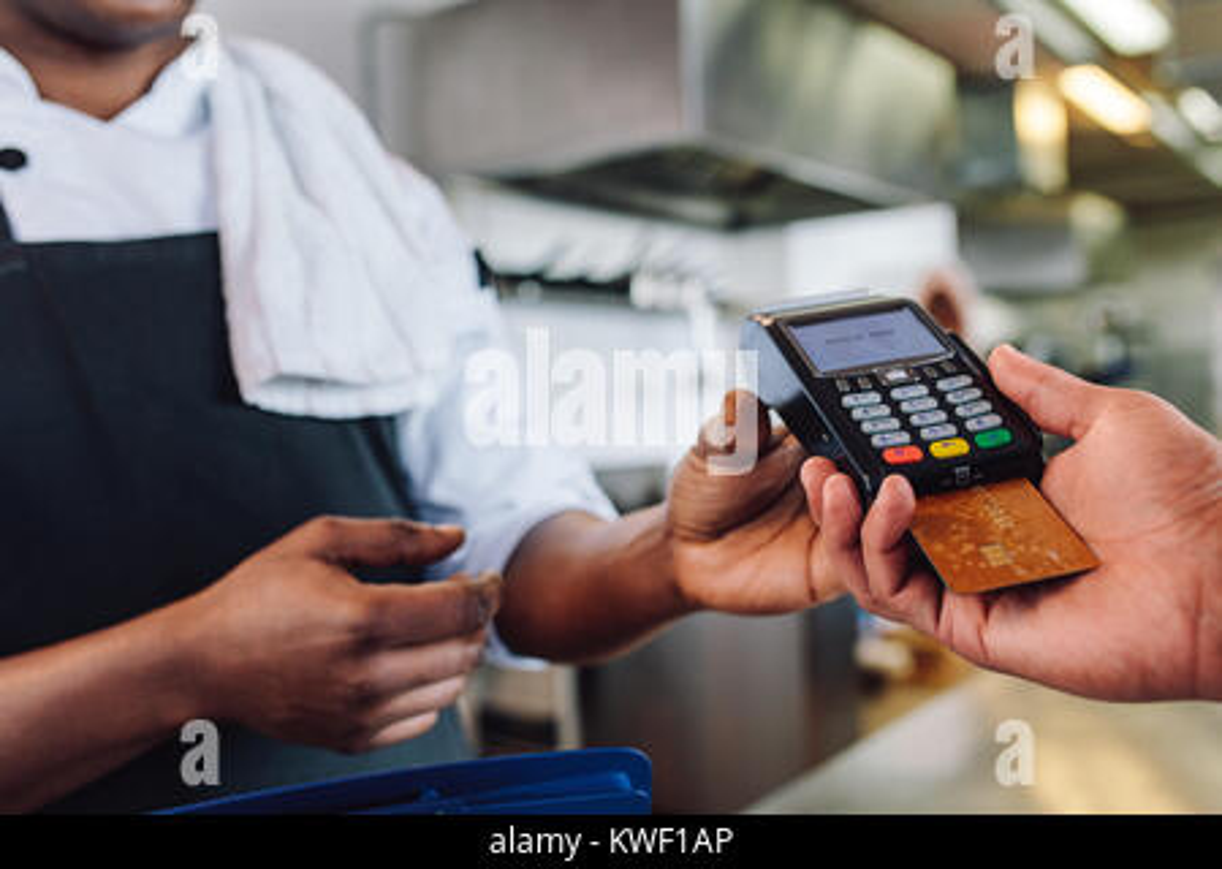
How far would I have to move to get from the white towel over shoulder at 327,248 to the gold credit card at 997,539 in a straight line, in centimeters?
39.8 centimetres

